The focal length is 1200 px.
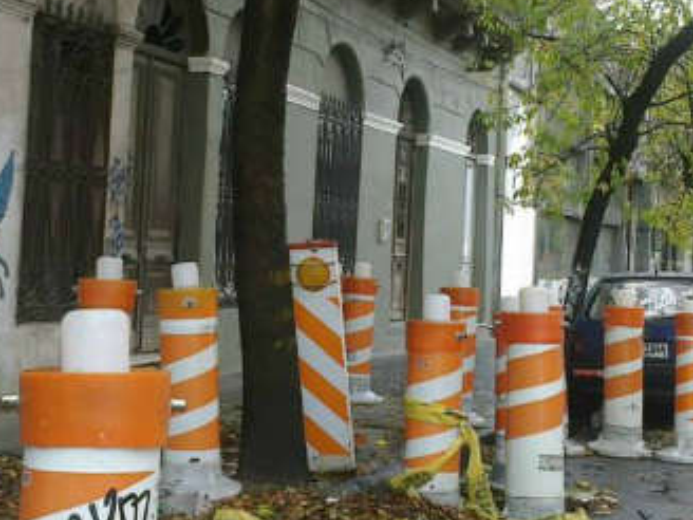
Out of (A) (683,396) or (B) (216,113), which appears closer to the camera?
(A) (683,396)

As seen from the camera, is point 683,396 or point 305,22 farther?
point 305,22

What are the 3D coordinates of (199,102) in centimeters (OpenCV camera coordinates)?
(-167, -179, 1357)

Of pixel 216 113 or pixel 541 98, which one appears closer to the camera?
pixel 216 113

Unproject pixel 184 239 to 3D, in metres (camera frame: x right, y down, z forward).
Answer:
(-1.85, -0.23, 13.68)

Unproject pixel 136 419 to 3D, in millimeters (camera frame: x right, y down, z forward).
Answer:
(-424, 321, 2416)

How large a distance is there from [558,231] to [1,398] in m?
22.4

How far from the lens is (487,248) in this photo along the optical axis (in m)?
23.9

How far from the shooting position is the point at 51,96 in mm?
11121

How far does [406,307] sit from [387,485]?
13039 millimetres

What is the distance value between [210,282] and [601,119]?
6.08 metres

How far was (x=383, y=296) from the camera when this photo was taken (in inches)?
743

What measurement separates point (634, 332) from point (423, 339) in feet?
10.2

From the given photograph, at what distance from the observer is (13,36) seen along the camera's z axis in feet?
33.9

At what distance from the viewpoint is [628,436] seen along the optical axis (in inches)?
383

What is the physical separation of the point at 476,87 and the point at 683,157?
649cm

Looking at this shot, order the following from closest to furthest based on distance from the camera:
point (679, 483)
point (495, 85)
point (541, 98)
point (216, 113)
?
point (679, 483) → point (216, 113) → point (541, 98) → point (495, 85)

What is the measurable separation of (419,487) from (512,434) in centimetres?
62

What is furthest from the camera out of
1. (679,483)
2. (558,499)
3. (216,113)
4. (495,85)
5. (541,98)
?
(495,85)

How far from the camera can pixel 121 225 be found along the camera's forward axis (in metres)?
12.2

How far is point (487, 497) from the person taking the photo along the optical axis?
7099mm

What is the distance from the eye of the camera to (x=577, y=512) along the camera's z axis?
22.3 ft

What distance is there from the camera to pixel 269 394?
757cm
